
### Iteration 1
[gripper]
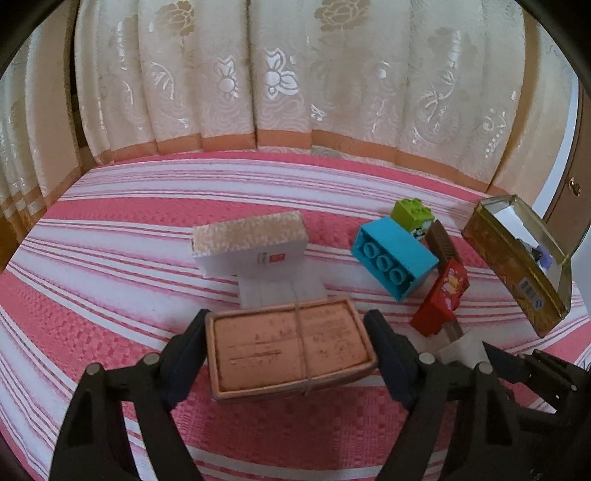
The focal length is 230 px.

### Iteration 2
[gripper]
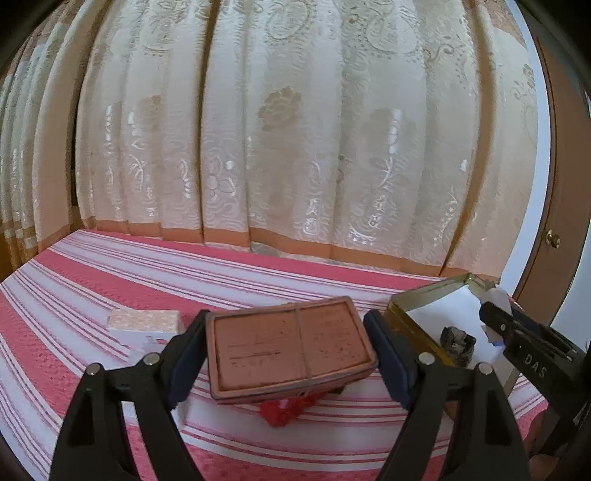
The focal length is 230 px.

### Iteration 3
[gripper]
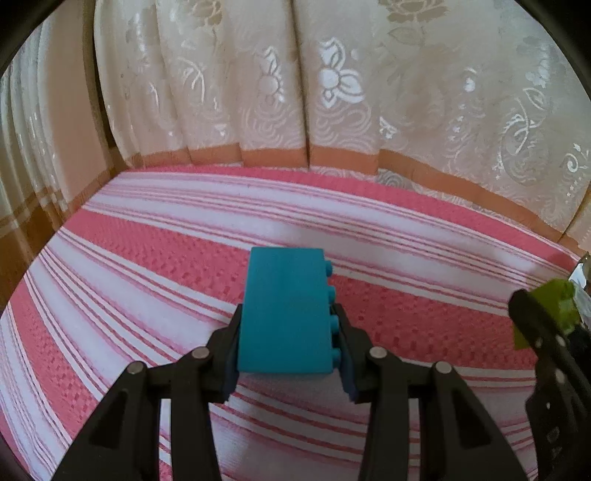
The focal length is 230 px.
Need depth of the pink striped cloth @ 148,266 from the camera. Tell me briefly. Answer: It's about 0.178 metres away.
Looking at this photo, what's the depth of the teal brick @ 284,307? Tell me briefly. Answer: Somewhere near 0.090 metres.
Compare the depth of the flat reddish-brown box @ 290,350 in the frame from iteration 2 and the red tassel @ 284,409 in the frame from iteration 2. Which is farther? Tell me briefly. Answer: I think the red tassel.
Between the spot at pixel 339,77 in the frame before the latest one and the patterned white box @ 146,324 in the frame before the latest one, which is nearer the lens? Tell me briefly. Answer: The patterned white box @ 146,324 in the frame before the latest one, it seems.
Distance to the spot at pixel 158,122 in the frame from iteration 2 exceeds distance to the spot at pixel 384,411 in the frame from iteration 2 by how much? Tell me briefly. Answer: Around 0.146 metres, I think.
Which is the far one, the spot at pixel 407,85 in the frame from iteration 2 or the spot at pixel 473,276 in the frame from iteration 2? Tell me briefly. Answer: I think the spot at pixel 473,276 in the frame from iteration 2.
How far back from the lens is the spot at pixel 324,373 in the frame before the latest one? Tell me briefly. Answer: It's roughly 0.083 metres from the lens.
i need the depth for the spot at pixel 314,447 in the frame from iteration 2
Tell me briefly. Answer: 0.128 metres from the camera.
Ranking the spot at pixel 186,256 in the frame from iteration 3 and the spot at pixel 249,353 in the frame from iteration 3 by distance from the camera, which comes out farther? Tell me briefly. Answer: That's the spot at pixel 186,256 in the frame from iteration 3.
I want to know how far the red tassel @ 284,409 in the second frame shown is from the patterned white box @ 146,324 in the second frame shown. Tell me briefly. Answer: Looks like 0.140 metres.
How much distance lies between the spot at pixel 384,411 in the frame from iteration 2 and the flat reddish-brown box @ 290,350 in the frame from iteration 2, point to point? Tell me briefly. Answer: About 0.156 metres, straight-line.
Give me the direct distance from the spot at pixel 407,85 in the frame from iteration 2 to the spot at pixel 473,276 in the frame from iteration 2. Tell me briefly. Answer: 0.384 metres
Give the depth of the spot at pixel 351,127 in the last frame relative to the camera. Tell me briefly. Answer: The depth is 0.222 metres.
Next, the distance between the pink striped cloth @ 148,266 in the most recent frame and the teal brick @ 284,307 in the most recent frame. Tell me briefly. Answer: Best guess: 0.154 metres.
